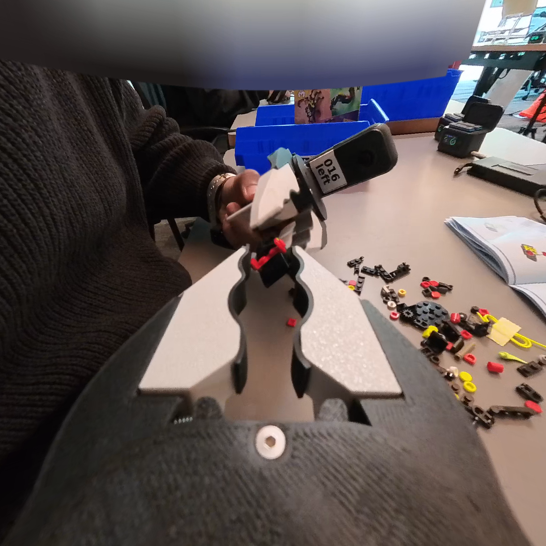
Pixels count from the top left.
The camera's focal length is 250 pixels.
From the viewpoint of this photo, the pale table located at (393, 230) is 0.369 m away.
In the depth comparison of the surface at (241, 179) and the surface at (358, 199), the closer one is the surface at (241, 179).
From the lens, the surface at (542, 338) is about 0.228 m away.
Looking through the camera, the surface at (178, 141) is about 0.371 m away.
Checking the surface at (62, 378) against the surface at (443, 355), the one with less depth is the surface at (62, 378).
As the crow flies, the surface at (542, 338) to the pale table located at (393, 230) is 0.199 m.
The distance between the lens and the surface at (41, 425) is 0.151 m.
